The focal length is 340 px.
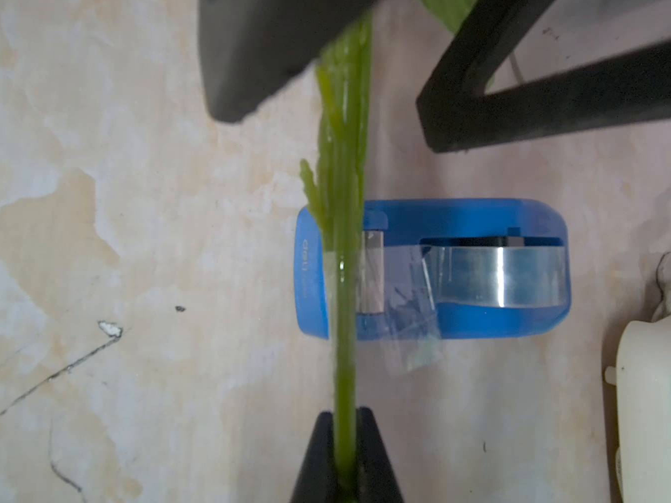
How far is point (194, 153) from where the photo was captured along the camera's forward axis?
12.8cm

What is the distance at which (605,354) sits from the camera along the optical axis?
248 millimetres

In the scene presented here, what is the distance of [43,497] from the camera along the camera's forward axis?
0.11 m

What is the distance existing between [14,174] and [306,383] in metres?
0.12

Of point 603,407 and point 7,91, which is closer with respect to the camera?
point 7,91

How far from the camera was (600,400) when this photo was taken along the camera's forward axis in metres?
0.24

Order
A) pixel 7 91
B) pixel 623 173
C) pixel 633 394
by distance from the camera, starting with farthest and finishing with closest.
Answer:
pixel 623 173 → pixel 633 394 → pixel 7 91

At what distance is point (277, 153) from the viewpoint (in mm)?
142

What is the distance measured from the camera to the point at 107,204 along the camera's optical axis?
0.12 m

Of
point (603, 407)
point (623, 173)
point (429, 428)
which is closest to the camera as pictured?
point (429, 428)

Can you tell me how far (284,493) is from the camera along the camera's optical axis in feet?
0.46

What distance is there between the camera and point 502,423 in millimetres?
196

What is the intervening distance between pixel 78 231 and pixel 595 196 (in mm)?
319

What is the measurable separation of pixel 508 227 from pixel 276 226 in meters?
0.10

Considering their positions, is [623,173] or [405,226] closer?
[405,226]

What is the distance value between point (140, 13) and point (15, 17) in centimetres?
3.5

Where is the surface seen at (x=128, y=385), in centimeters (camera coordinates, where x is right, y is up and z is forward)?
(-6.9, -4.2, 11.7)

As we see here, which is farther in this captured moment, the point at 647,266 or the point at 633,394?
the point at 647,266

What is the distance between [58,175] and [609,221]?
0.34 metres

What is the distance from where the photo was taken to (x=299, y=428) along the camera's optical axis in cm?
14.3

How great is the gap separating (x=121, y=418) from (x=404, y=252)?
0.11 metres

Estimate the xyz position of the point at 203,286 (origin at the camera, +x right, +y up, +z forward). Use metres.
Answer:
(-0.049, -0.012, 0.128)

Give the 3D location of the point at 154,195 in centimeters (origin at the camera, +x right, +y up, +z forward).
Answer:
(-6.4, 1.9, 12.2)
